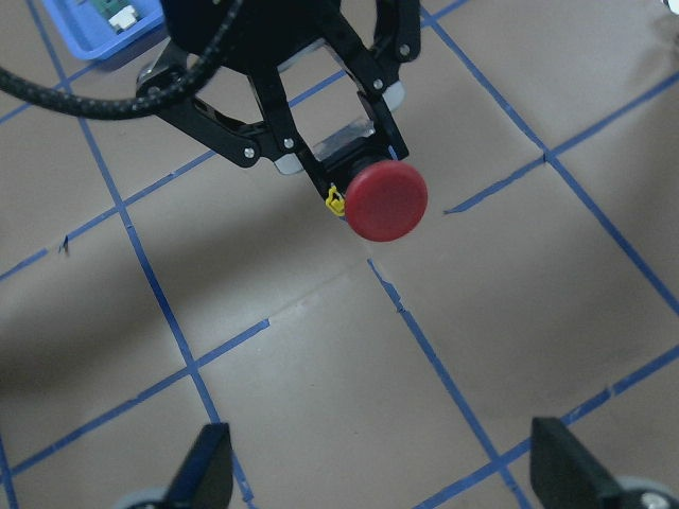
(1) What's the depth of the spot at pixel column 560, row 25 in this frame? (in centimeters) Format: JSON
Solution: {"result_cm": 65.1}
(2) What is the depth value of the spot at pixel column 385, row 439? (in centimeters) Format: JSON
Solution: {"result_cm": 51.0}
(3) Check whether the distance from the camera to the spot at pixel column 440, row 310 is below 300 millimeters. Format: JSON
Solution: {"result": false}
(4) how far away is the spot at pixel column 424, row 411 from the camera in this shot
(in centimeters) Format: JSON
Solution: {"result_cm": 51.5}
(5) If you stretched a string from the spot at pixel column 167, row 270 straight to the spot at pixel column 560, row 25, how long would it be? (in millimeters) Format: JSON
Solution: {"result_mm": 599}
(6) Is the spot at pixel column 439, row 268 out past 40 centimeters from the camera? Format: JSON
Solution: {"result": true}
